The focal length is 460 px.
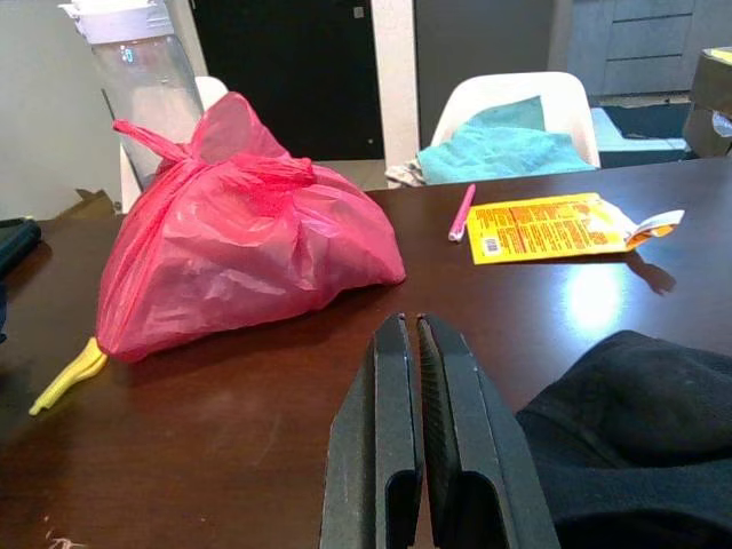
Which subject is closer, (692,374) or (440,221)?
(692,374)

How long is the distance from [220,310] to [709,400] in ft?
0.849

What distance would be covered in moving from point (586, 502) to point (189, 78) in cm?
40.0

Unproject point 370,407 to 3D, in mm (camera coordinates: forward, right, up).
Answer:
(77, 0, -23)

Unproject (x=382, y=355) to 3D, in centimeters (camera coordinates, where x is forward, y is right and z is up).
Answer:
(8.6, 0.3, -1.6)

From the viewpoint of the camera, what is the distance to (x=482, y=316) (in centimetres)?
32.0

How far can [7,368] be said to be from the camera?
33.9 cm

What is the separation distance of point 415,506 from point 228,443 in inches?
8.32

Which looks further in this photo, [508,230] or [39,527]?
[508,230]

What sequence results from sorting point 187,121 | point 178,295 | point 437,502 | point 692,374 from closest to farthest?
point 437,502 < point 692,374 < point 178,295 < point 187,121

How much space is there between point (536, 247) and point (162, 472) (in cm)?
31.1

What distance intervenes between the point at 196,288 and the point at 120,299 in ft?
0.163

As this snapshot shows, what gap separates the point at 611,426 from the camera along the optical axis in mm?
199

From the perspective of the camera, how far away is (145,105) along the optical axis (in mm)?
369

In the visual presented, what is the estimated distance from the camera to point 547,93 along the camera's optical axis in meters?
0.898

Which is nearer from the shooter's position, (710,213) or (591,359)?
(591,359)

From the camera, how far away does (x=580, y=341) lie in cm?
28.7

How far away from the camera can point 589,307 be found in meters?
0.312

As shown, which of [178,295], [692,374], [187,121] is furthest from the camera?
[187,121]

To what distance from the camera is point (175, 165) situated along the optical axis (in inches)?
13.15

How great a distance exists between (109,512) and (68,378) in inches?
4.89

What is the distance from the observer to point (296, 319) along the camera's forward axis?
0.339 meters

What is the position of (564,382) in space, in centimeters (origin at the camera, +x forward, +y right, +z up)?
(22.1, 9.5, -5.5)
